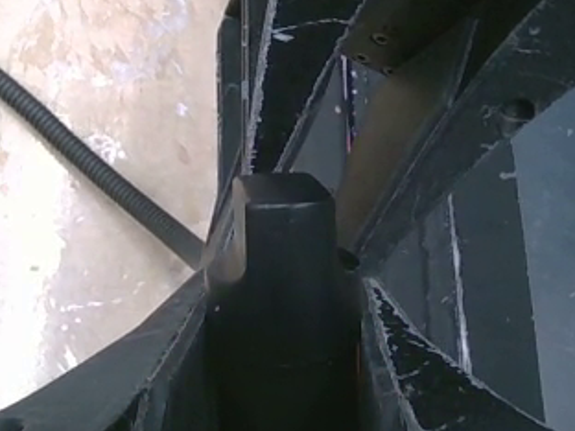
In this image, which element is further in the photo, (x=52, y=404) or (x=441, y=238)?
(x=441, y=238)

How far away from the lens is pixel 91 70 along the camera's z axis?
0.45m

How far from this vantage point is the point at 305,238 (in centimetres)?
10.9

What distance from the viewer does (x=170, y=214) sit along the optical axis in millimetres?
433

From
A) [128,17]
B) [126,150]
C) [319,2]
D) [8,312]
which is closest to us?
[319,2]

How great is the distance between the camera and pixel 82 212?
0.42m

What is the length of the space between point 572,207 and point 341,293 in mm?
405

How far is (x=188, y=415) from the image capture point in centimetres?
9.8

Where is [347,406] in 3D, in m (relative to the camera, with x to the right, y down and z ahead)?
(0.010, 0.030, 0.117)

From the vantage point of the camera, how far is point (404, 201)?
6.29 inches

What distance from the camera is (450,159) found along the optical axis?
154mm

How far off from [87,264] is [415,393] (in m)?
0.35

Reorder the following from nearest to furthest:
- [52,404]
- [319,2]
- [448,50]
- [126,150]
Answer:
[52,404] < [319,2] < [448,50] < [126,150]

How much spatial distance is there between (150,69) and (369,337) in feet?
1.26

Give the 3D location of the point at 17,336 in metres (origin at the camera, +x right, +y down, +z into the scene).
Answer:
(-0.143, 0.064, 0.395)

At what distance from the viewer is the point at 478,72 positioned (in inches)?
5.51

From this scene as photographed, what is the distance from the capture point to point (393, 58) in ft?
0.62

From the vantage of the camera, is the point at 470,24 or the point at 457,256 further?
the point at 457,256

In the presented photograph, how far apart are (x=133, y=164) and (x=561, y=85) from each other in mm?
334

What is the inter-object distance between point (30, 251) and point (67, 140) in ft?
0.23

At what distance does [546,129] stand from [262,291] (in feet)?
1.42

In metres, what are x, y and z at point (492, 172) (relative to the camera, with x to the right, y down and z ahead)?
(0.137, -0.029, 0.472)

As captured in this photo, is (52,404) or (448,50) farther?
(448,50)
